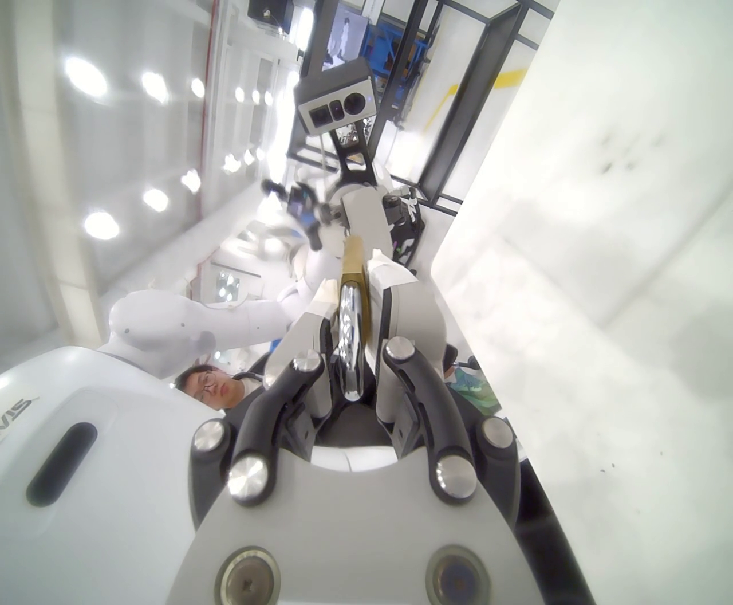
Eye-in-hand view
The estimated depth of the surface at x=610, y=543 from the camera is 6.7 inches.
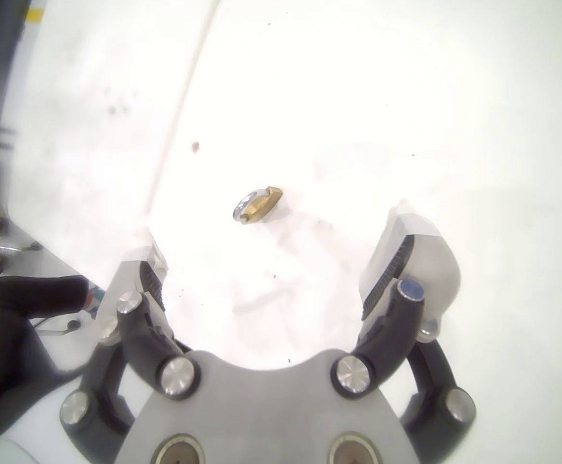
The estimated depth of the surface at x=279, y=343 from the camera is 10.4 inches.
